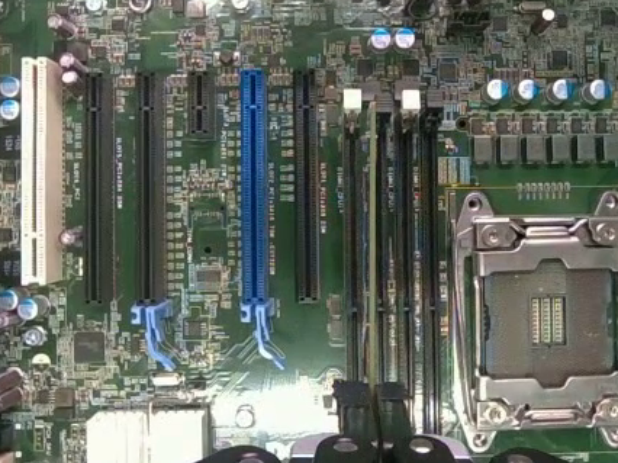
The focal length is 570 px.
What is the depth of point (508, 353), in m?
0.230
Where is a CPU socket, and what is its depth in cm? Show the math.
Position in the image: (553, 351)
Opposite edges: (552, 217), (554, 426)
Size in pixels = √((554 − 552)² + (426 − 217)²) = 209 px
True size ≈ 8.4 cm
Depth = focal length × true size ÷ size in pixels = 570 × 8.4 ÷ 209 = 22.9 cm
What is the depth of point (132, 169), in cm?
23.2
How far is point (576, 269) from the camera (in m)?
0.232
